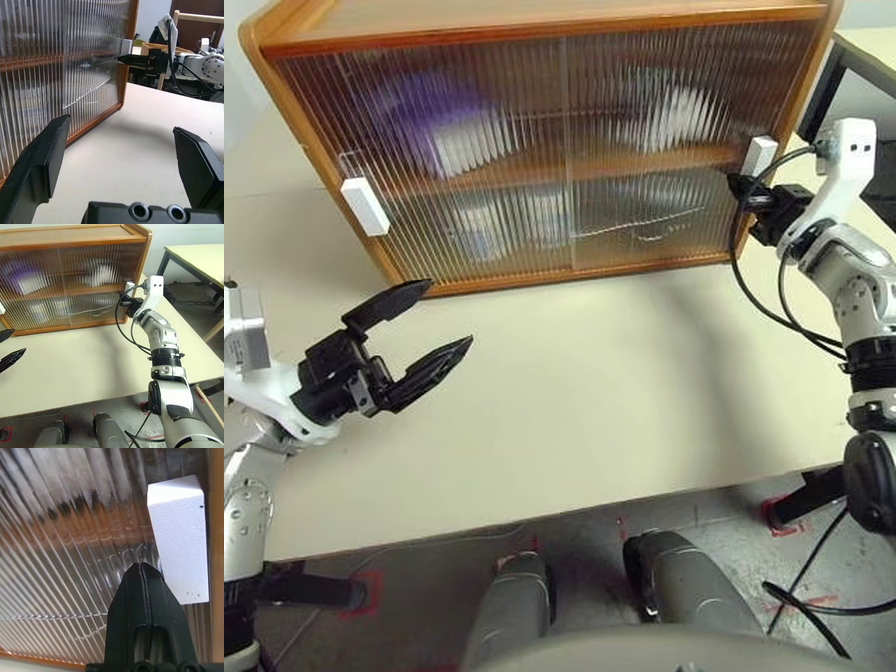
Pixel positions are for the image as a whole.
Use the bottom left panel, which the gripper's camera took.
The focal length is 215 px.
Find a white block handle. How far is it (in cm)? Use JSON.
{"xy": [180, 536], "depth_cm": 8.0}
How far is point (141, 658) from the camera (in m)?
0.072
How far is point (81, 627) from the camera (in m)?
0.163
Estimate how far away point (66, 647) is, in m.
0.191
